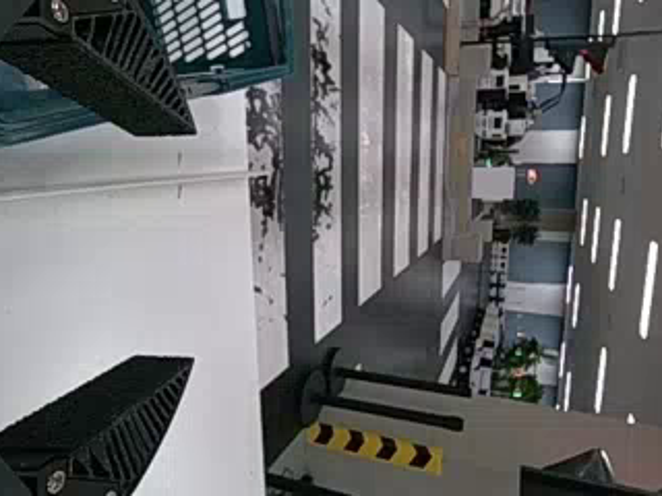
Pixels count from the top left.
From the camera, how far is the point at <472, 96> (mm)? 7174 mm.
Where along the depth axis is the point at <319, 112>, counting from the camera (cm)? 253.3 cm.
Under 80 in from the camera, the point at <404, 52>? No.
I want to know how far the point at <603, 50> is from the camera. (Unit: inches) 206.6 in.
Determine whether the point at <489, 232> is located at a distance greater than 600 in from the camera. No.
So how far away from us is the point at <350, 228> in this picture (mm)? 3102 mm.
